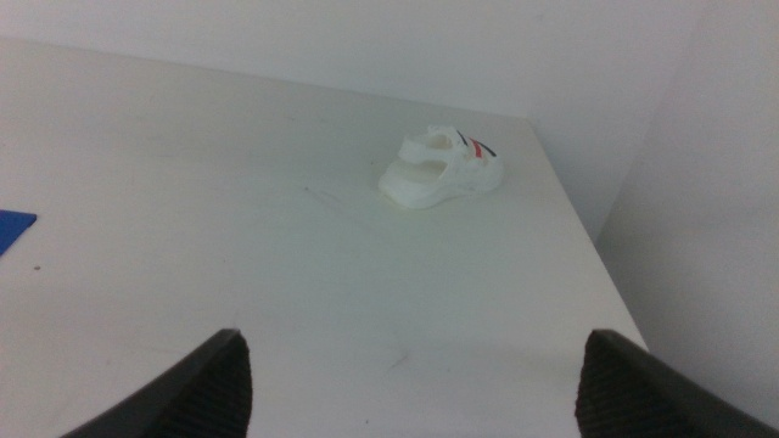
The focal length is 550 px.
The estimated length of the shoe near (441, 169) is 4 inches.
In this image, the depth of the shoe near (441, 169) is roughly 19 inches.
